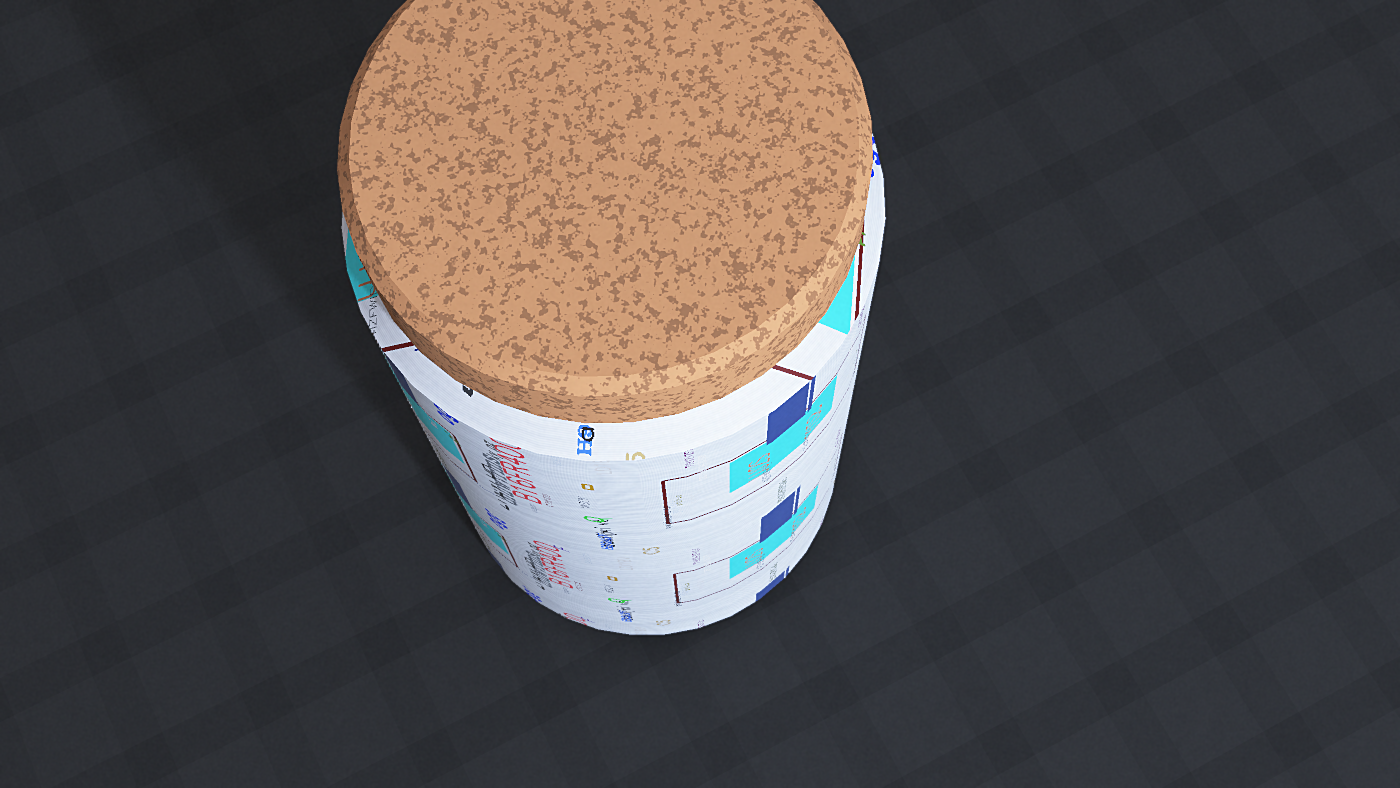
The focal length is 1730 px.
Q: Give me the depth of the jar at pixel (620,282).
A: around 8.9 in
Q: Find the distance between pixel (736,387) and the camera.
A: around 9.2 in
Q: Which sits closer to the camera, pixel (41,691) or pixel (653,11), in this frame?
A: pixel (653,11)
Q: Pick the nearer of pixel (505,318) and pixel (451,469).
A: pixel (505,318)
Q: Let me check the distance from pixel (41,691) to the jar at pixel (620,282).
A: around 7.7 in
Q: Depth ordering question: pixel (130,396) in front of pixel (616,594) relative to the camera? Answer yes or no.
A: no
